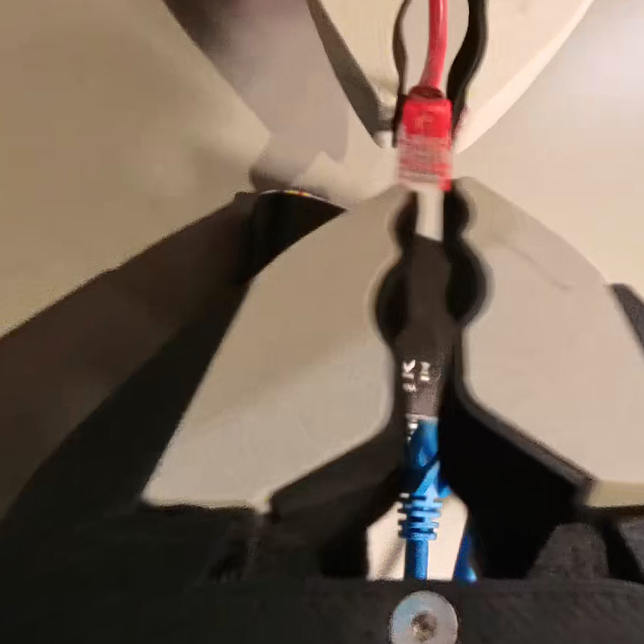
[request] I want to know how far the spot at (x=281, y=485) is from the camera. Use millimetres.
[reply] 71
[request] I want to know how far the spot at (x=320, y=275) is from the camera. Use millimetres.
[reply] 99
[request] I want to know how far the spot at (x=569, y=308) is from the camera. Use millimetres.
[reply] 85
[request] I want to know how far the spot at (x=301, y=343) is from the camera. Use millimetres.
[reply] 88
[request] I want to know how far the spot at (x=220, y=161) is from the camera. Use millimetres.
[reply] 157
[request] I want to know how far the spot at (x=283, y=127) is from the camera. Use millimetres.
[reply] 169
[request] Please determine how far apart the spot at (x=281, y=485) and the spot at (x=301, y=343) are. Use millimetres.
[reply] 23
